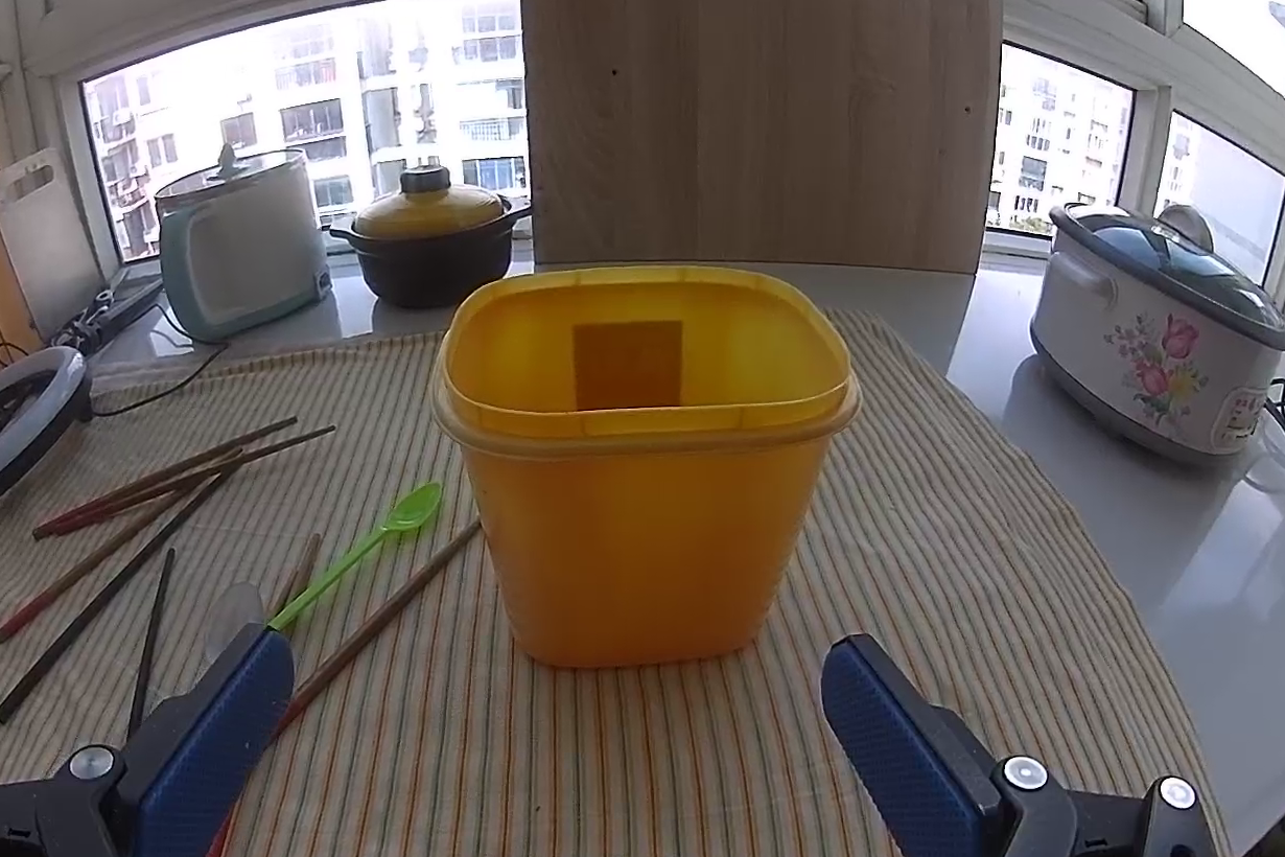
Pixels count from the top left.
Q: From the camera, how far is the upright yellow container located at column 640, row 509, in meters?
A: 0.202
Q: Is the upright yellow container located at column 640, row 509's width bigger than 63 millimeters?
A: yes
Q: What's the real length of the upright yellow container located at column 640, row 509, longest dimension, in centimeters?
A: 17.3
